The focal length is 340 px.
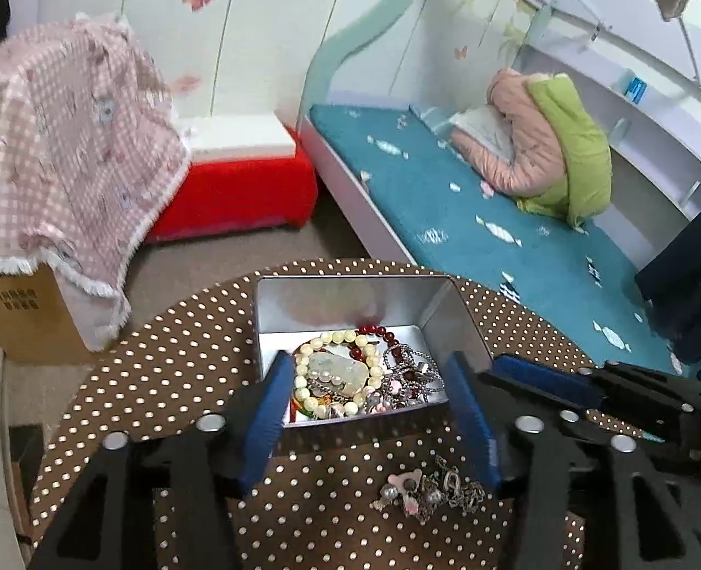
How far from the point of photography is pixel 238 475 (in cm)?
6.2

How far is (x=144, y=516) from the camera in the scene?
0.173 feet

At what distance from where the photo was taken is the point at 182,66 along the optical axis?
938mm

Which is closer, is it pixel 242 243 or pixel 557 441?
pixel 557 441

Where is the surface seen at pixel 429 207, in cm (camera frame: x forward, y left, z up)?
(97.6, -23.4, 23.1)

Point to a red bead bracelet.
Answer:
[386, 336]

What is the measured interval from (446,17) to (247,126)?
1.033m

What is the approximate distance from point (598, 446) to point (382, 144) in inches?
49.49

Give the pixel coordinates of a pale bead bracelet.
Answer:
[328,344]

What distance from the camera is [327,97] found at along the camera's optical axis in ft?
4.249

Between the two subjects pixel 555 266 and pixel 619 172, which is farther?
pixel 619 172

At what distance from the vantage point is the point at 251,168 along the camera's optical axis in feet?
3.460

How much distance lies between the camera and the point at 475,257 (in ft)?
2.868

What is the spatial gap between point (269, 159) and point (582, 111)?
1240 mm

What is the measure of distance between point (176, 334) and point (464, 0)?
1720 mm

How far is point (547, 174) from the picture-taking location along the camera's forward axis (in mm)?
1045

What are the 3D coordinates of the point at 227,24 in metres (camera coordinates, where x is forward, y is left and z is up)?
(0.889, 0.461, 0.921)

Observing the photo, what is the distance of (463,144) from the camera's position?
50.46 inches

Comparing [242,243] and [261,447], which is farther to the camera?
[242,243]

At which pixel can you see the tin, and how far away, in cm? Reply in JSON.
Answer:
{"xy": [352, 288], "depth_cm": 22.9}
